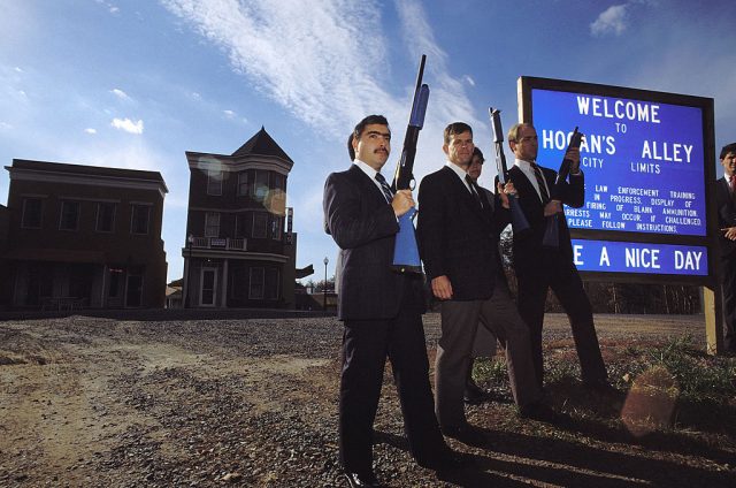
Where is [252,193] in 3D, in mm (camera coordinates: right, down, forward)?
(-7043, -3049, 28656)

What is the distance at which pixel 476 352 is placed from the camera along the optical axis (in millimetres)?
3369

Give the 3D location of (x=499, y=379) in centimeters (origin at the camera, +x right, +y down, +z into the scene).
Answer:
(130, 134, 465)

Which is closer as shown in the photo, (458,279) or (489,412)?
(458,279)

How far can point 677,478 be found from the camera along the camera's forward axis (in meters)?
2.46

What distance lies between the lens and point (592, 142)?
526cm

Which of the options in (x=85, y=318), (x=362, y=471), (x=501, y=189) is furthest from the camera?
(x=85, y=318)

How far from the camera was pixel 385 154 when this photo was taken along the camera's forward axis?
9.09 feet

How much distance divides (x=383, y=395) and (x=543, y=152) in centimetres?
293

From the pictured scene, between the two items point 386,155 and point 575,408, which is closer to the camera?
point 386,155

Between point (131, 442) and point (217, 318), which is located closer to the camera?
point (131, 442)

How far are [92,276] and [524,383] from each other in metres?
28.5

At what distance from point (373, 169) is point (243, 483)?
183 centimetres

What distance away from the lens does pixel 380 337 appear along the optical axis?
2510 mm

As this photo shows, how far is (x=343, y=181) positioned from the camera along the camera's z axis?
265 cm

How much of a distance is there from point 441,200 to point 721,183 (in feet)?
15.4

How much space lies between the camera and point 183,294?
27031 millimetres

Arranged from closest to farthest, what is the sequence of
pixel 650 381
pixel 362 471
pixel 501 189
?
1. pixel 362 471
2. pixel 501 189
3. pixel 650 381

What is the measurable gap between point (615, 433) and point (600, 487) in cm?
89

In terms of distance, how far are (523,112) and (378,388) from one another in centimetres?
356

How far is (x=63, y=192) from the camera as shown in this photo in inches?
1057

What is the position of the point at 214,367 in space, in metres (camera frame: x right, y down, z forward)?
(-1.96, 1.58, 5.99)

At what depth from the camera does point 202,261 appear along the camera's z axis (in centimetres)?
2770
